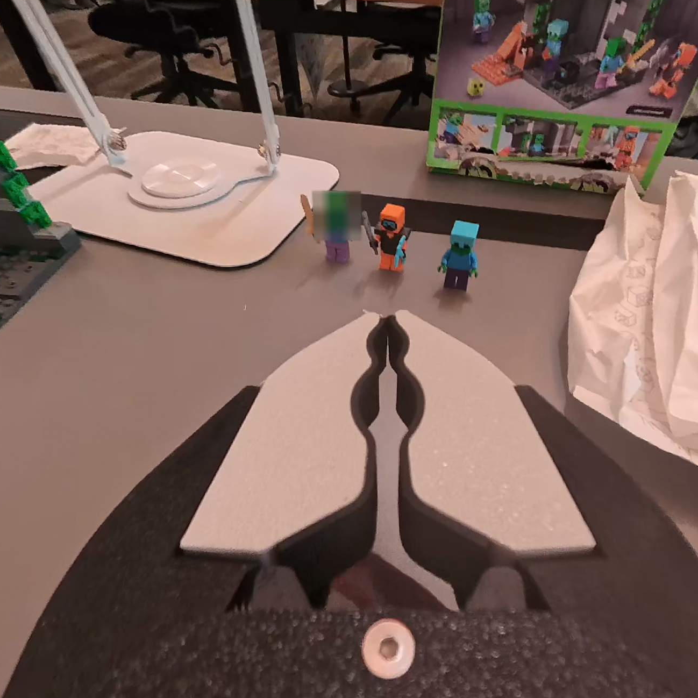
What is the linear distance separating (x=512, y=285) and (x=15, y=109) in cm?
56.6

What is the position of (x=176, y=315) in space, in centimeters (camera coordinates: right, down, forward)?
(-10.3, -2.0, 27.4)

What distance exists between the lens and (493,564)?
6.3 centimetres

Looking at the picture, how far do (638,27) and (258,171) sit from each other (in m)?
0.30

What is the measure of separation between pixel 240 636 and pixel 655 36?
408 millimetres

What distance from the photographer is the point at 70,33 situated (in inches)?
140.01

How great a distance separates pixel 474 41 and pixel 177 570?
0.38 metres

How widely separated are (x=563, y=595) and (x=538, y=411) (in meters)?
0.04

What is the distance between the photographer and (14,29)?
6.509 ft

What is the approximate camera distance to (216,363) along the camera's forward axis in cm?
24.6

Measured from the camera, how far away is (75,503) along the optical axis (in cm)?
19.7

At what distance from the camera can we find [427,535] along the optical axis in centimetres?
7.0

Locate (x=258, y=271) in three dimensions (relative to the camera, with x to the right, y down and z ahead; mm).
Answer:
(-60, -53, 300)

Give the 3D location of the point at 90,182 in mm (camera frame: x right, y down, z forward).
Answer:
(-214, -139, 383)

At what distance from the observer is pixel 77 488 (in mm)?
202

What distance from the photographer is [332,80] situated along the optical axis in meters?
2.71

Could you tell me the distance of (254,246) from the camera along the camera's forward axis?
31.4 cm
